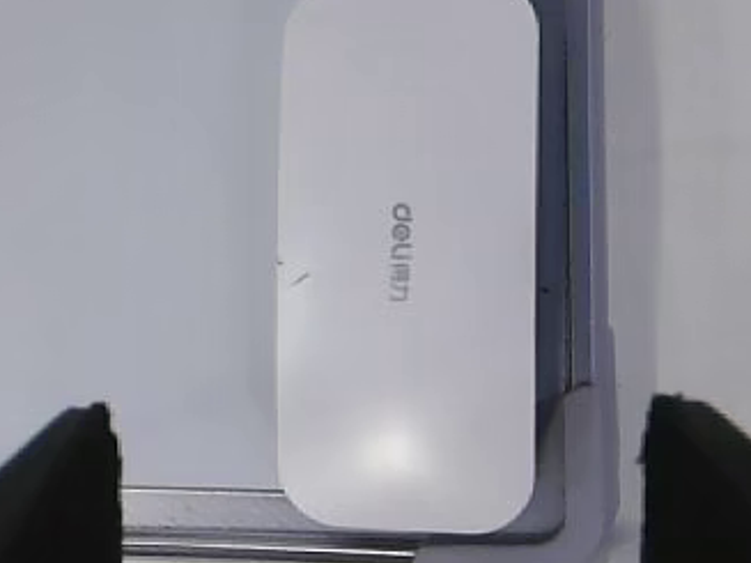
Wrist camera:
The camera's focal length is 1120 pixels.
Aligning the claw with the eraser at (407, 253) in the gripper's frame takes 1.0 centimetres to the right and 3.8 centimetres down.
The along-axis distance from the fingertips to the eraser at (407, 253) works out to 13.6 centimetres.
